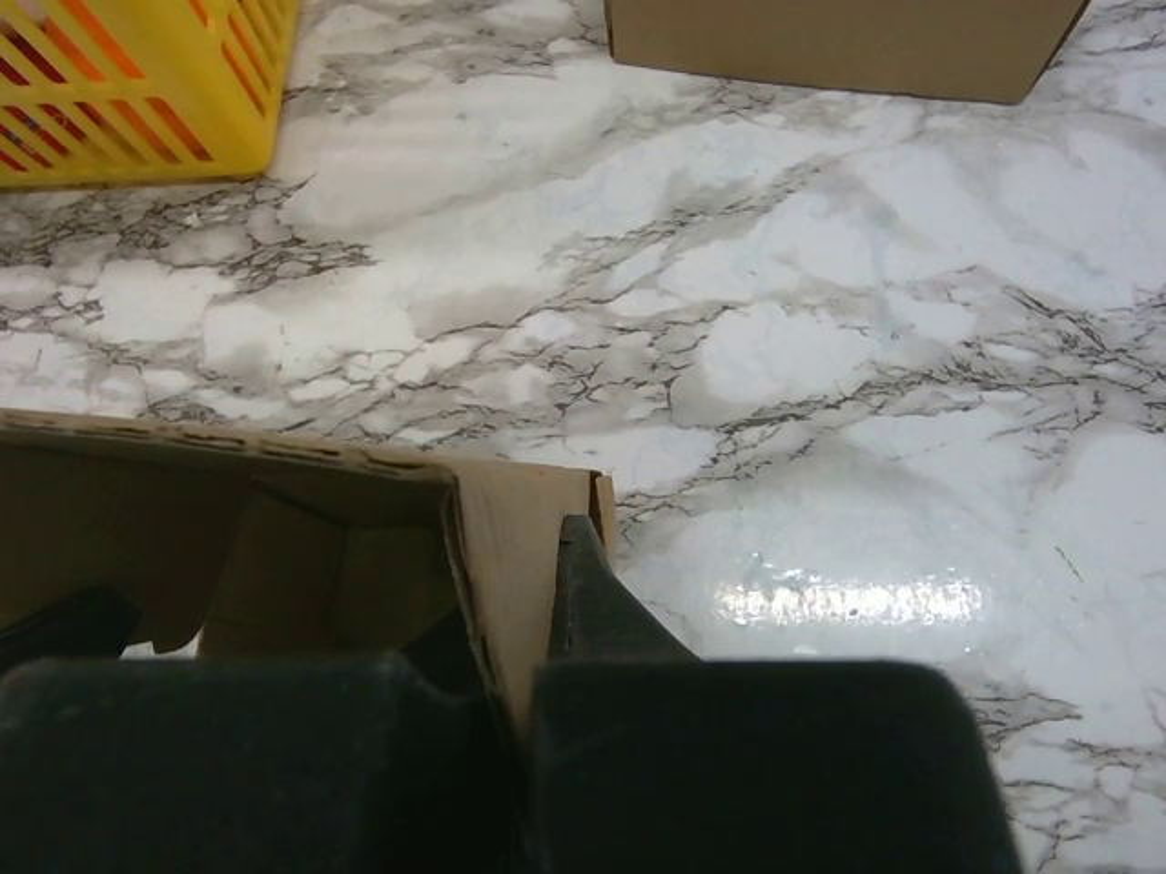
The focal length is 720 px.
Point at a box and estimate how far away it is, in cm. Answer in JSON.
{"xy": [961, 50], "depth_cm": 28.3}
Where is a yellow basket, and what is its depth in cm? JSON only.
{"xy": [119, 90], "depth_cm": 25.8}
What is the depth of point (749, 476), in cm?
26.2
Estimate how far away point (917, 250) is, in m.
0.285
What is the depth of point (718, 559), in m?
0.253
